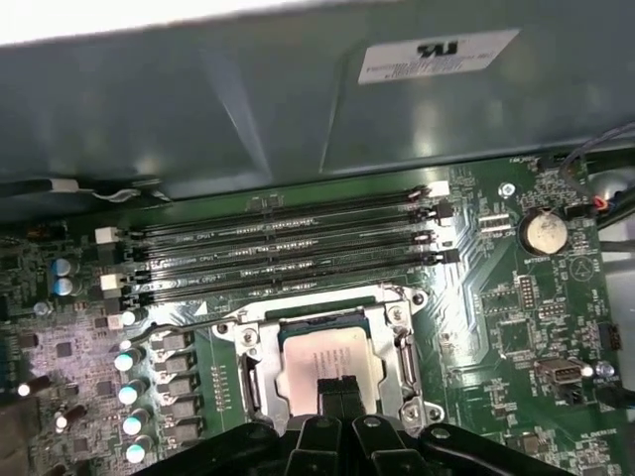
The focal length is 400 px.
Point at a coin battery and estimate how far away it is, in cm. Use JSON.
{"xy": [545, 231], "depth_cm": 18.8}
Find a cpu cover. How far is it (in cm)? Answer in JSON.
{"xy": [397, 347], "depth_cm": 18.3}
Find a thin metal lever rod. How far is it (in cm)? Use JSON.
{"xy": [190, 325], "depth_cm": 18.5}
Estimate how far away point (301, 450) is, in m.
0.093
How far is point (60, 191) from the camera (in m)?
0.144
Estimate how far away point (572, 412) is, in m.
0.191
